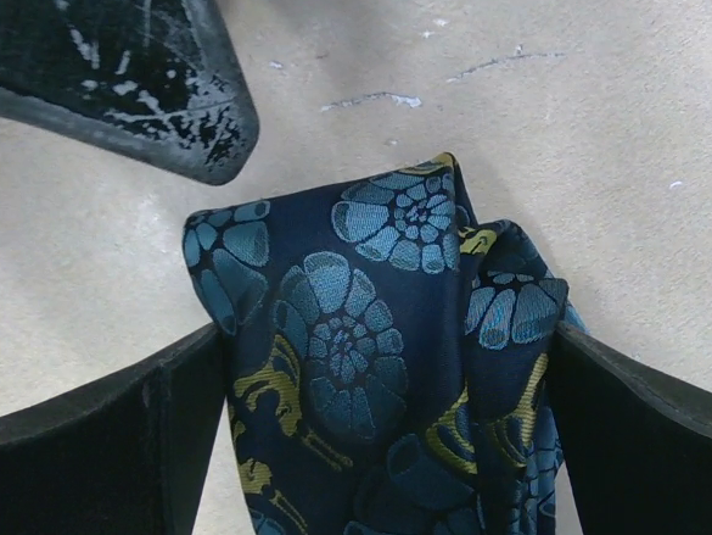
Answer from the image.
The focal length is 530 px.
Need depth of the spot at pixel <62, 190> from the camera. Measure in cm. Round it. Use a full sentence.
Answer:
The depth of the spot at pixel <62, 190> is 17 centimetres.
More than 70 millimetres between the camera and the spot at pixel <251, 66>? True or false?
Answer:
True.
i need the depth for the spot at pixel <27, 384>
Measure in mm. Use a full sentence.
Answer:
The spot at pixel <27, 384> lies at roughly 182 millimetres from the camera.
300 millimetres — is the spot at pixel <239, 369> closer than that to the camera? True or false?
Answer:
True.
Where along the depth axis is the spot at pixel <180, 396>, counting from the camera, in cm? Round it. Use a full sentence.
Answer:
The distance from the camera to the spot at pixel <180, 396> is 12 centimetres.
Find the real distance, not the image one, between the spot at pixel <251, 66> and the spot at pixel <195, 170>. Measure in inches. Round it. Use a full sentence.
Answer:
The real-world distance between the spot at pixel <251, 66> and the spot at pixel <195, 170> is approximately 4 inches.
